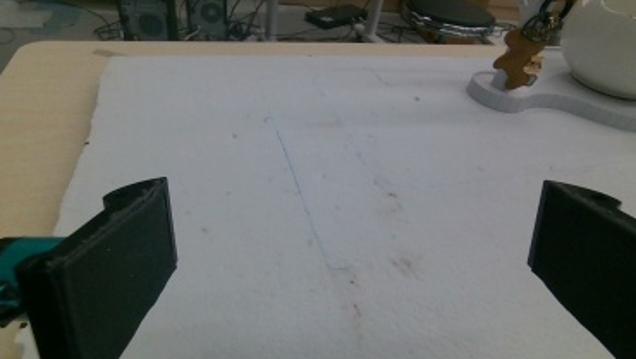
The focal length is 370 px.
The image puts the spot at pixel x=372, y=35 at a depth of 2064 mm.
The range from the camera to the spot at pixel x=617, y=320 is 69 mm.
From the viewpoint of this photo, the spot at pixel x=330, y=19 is 2188 mm away.
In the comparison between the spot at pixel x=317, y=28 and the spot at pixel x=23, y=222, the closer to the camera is the spot at pixel x=23, y=222.
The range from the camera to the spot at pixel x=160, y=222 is 82 mm.
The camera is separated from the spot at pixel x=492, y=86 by 365 mm.
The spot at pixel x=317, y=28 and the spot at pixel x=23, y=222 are 2162 mm apart.
